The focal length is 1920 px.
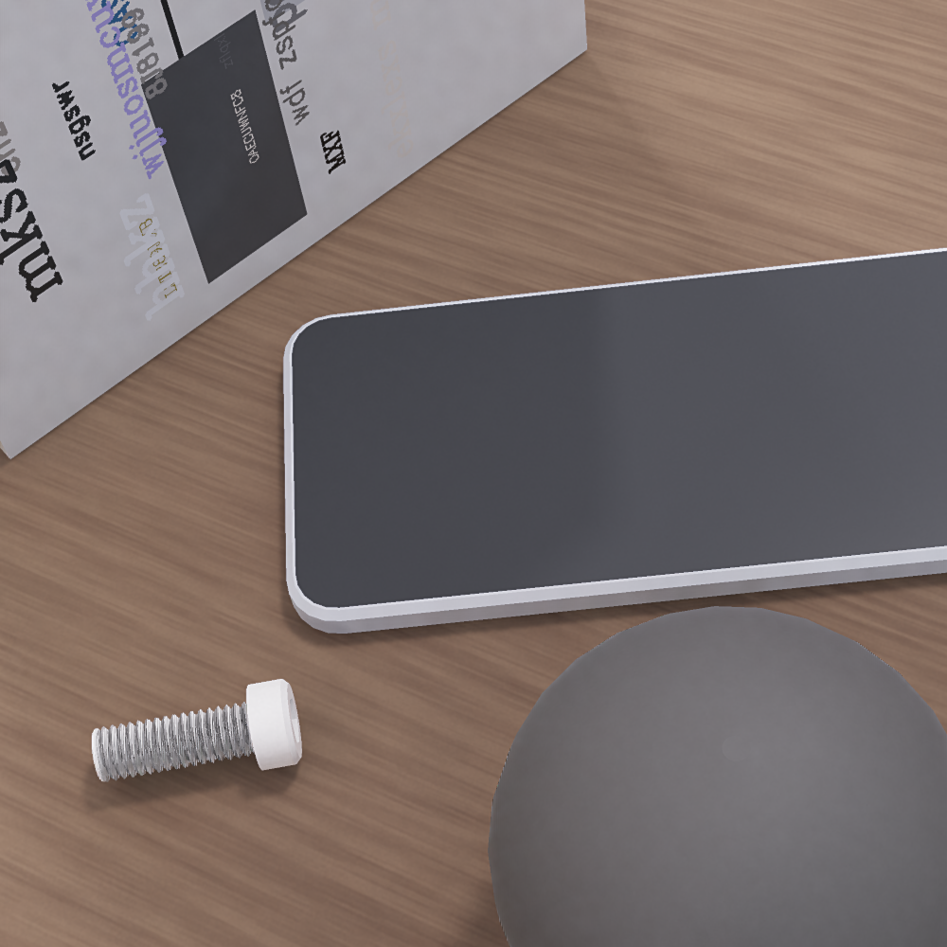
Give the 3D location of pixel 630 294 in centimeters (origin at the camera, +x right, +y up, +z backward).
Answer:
(3.2, 3.6, -38.9)

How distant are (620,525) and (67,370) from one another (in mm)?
116

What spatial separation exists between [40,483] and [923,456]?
17.4 centimetres

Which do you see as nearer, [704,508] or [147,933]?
[147,933]

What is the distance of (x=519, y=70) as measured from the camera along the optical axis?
1.389 feet

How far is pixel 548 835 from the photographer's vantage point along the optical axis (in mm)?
271

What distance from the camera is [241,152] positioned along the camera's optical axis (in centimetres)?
37.8

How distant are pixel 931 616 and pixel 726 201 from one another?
106mm

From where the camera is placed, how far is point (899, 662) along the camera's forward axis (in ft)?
1.14

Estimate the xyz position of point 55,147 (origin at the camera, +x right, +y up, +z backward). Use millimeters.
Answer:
(-75, 58, -343)

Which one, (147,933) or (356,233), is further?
(356,233)

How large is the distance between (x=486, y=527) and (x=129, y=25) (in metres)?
0.11

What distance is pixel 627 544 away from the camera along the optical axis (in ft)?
1.17

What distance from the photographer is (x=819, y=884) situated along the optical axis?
0.26 m

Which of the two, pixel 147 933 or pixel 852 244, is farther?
pixel 852 244

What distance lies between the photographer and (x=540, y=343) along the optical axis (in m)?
0.38

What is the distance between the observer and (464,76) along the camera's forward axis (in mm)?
411
